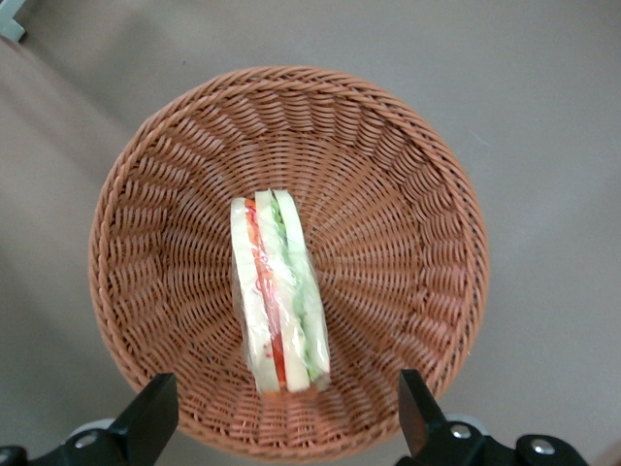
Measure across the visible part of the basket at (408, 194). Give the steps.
Real size ~ 29.1 cm
Opposite edges: (89, 264), (488, 264)
Size in pixels = 488 - 89 = 399 px
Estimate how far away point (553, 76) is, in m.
0.31
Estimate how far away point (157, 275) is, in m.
0.32
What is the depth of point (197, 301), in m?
0.32
